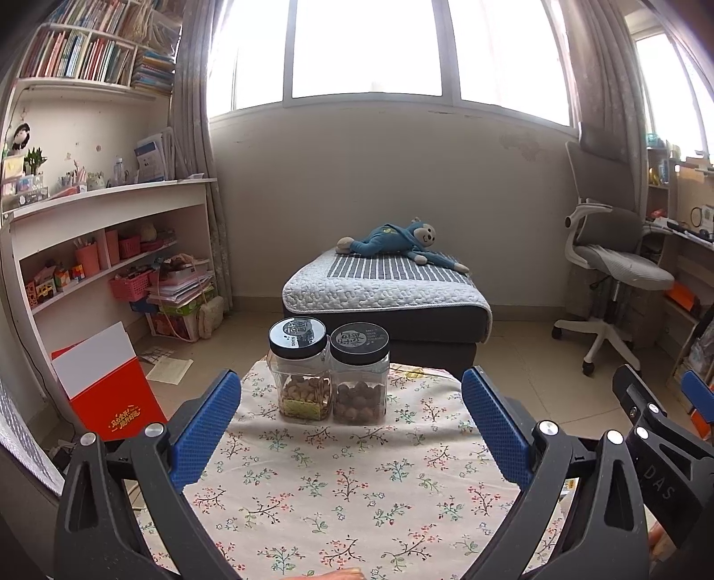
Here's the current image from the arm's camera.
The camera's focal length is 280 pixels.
the depth at the table at pixel (357, 491)?

0.317 metres.

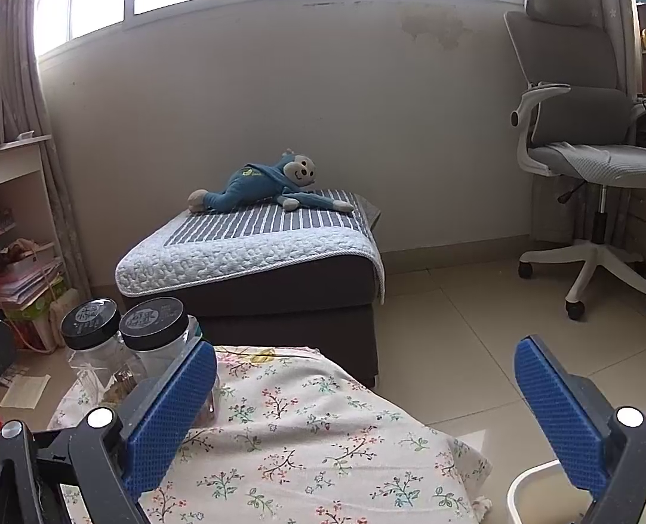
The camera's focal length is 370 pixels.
the depth at the point at (617, 496)?

0.041 metres.

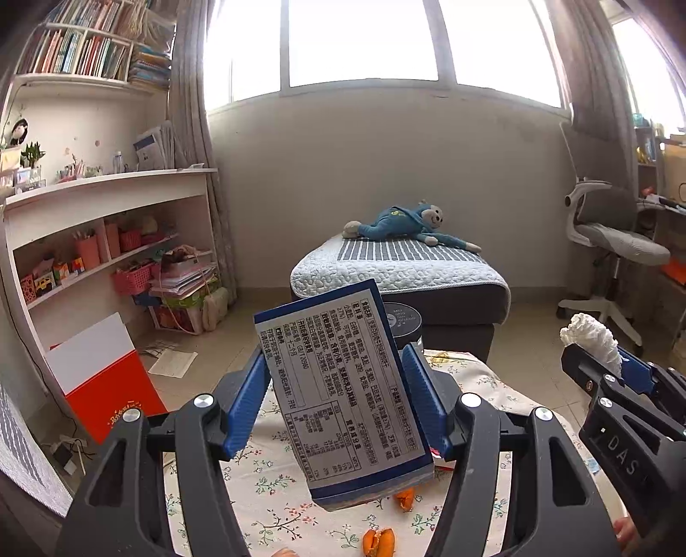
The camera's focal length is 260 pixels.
the depth at the tabletop at pixel (275, 493)?

0.246 metres.

